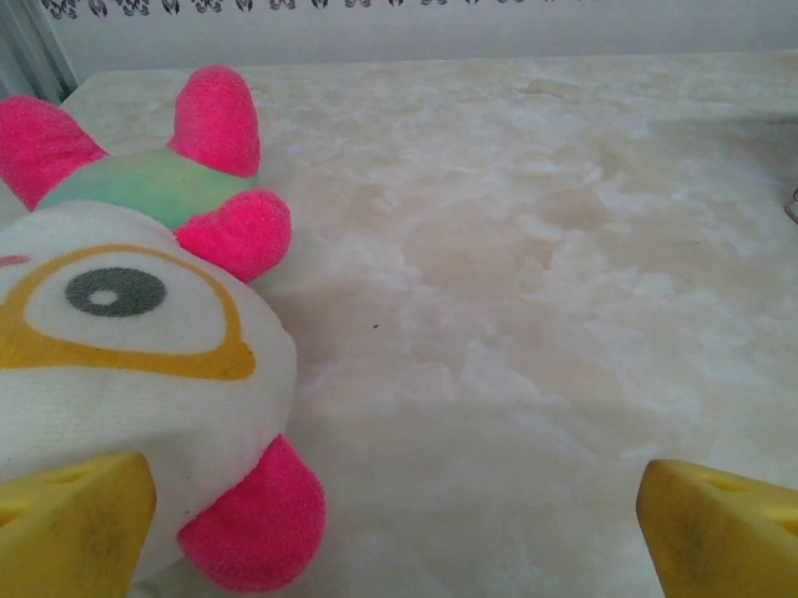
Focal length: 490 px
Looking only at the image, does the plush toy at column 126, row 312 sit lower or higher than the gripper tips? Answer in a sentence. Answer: The plush toy at column 126, row 312 is higher in the image.
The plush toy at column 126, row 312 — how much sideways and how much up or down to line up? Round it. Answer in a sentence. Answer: Move 0.07 m left and 0.02 m up to align with the plush toy at column 126, row 312.
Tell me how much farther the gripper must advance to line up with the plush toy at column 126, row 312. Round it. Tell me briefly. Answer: Roughly 0.04 m.
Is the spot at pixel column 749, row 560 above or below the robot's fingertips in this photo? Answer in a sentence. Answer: In the photo, the spot at pixel column 749, row 560 is below the robot's fingertips.
